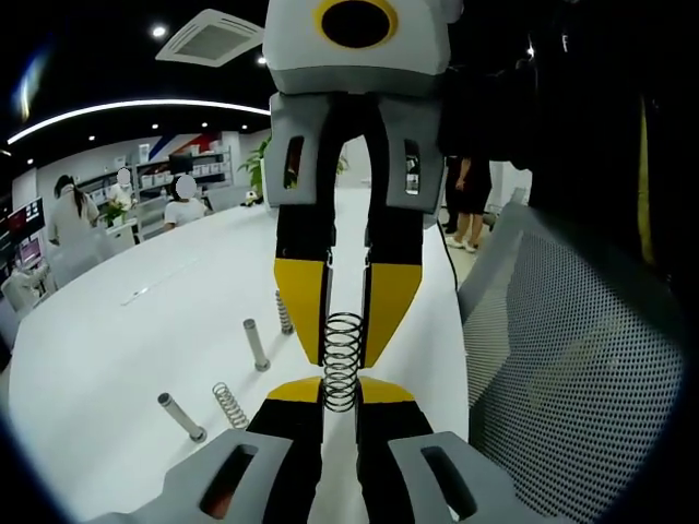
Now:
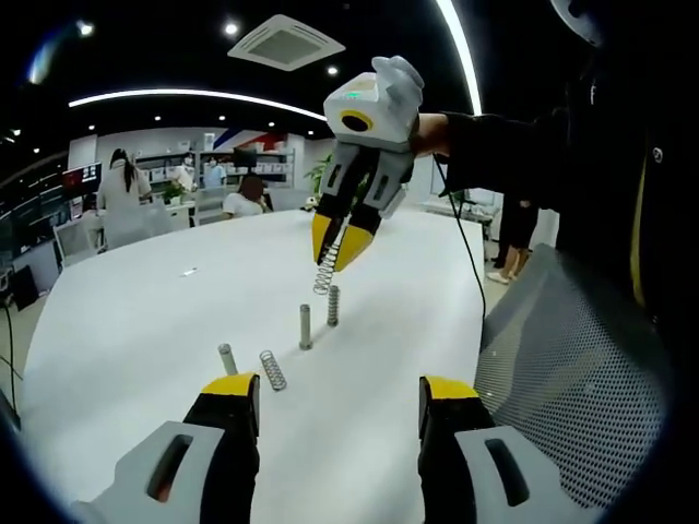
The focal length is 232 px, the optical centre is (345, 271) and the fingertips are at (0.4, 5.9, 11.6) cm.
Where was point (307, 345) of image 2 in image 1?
[264, 364]
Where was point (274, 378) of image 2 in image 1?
[233, 414]
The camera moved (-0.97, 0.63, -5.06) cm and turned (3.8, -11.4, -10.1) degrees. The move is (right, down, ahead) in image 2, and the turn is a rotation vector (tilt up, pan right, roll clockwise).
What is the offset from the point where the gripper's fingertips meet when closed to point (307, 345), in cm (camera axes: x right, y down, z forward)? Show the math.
In image 1: (264, 364)
Lens distortion: too large to triangulate
Estimated depth ≈ 26.9 cm
Right of the camera ≈ -4.6 cm
Down from the camera ≈ 9.0 cm
Offset = (right, down, depth) − fingertips = (-4.6, 9.0, 26.9) − (0.4, 5.9, 11.6) = (-5.0, 3.1, 15.3) cm
Would the fingertips close on that exact spot? no
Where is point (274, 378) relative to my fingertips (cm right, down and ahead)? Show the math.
In image 1: (233, 414)
Lens distortion: too large to triangulate
Estimated depth ≈ 21.5 cm
Right of the camera ≈ -7.4 cm
Down from the camera ≈ 11.1 cm
Offset = (right, down, depth) − fingertips = (-7.4, 11.1, 21.5) − (0.4, 5.9, 11.6) = (-7.8, 5.2, 9.9) cm
Would the fingertips close on that exact spot? no
